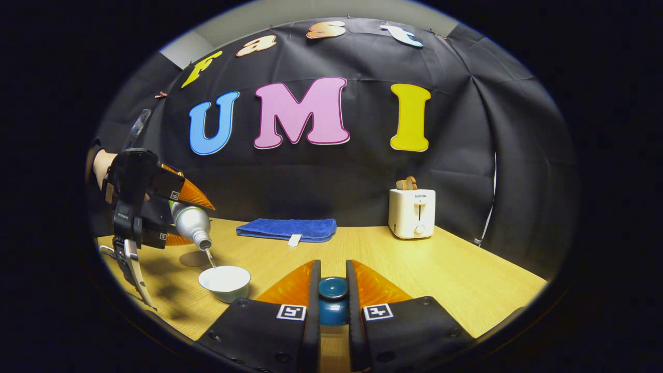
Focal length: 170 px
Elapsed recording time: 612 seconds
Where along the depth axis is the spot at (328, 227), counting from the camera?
Looks like 59.5 centimetres.
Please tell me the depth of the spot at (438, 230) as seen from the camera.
Estimated at 50.7 centimetres.
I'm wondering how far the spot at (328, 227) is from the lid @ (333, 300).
My estimate is 51.5 centimetres.
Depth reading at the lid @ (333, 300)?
Around 8.5 centimetres.
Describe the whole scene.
Two grippers with orange fingers are working over a light wooden table, one holding a silver bottle tilted over a white bowl and the other with a dark teal container between its fingers. A folded blue towel and a white toaster sit further back. Behind them, a black cloth backdrop carries colorful letters spelling "Fast UMI".
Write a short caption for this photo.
Two grippers at work beneath a "Fast UMI" sign
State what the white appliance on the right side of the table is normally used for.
It is a toaster, which is normally used for toasting slices of bread.
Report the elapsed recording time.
The elapsed recording time is 612 seconds.
